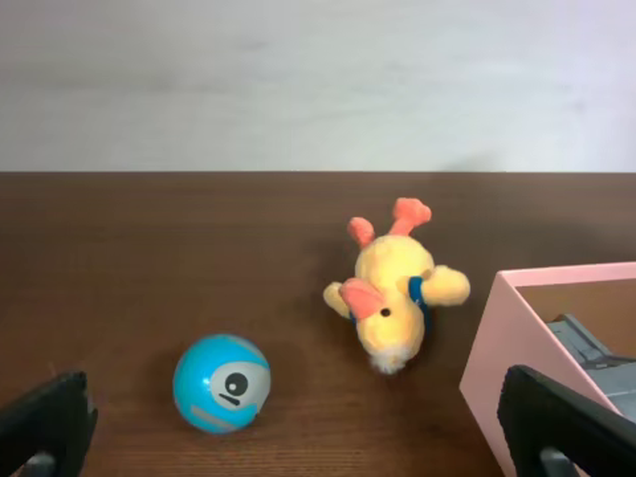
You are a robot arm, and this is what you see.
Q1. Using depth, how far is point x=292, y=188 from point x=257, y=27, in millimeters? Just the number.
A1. 203

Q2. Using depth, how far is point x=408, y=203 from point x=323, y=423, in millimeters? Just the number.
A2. 197

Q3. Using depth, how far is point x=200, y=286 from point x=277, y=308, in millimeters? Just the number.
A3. 77

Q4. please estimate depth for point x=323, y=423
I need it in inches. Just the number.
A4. 10.9

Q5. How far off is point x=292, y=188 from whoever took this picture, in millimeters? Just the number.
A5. 575

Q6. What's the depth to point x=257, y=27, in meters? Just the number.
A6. 0.521

